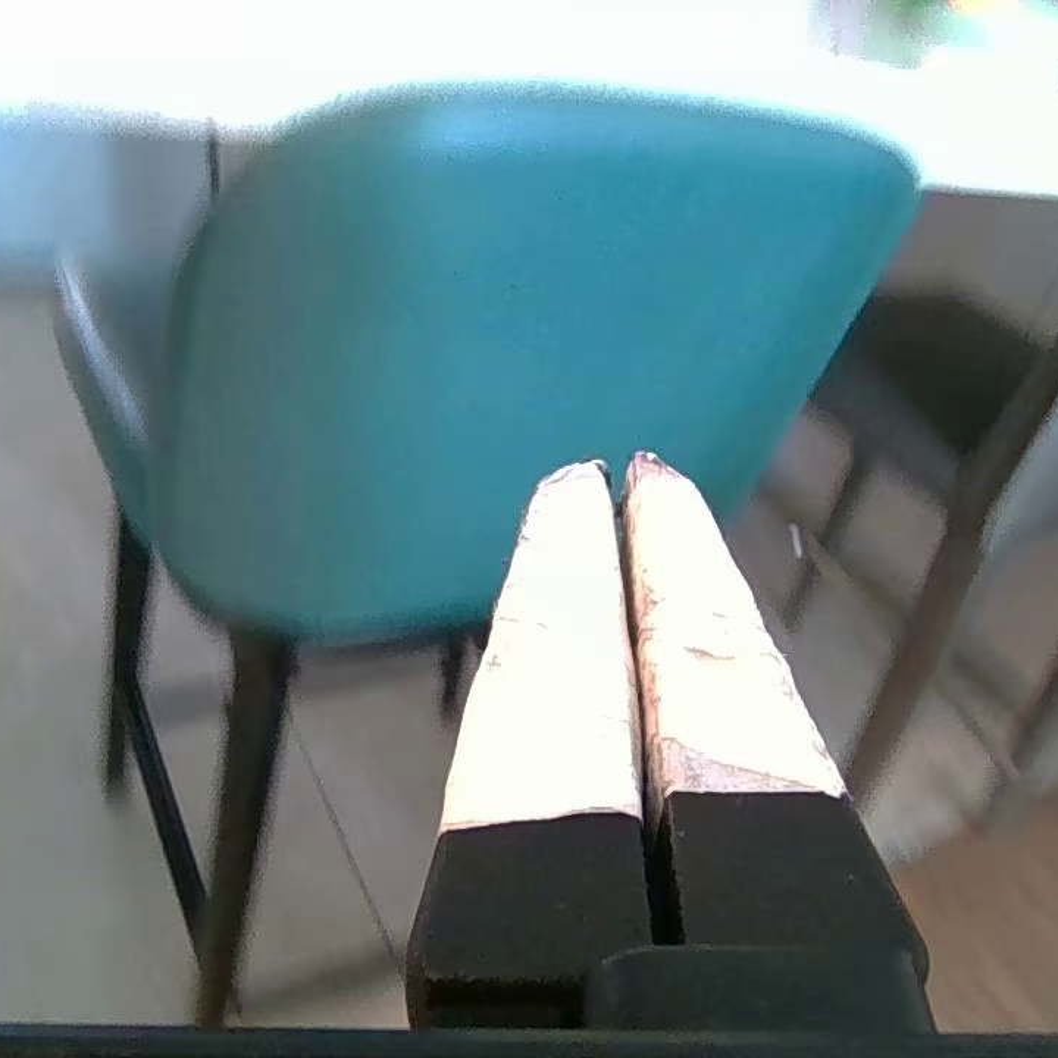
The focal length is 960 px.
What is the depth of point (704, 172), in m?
0.386
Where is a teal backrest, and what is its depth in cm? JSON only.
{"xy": [520, 281], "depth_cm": 38.5}
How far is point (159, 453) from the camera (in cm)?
47.3
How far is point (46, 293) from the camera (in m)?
1.957
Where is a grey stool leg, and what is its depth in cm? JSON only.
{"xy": [952, 585], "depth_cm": 83.2}
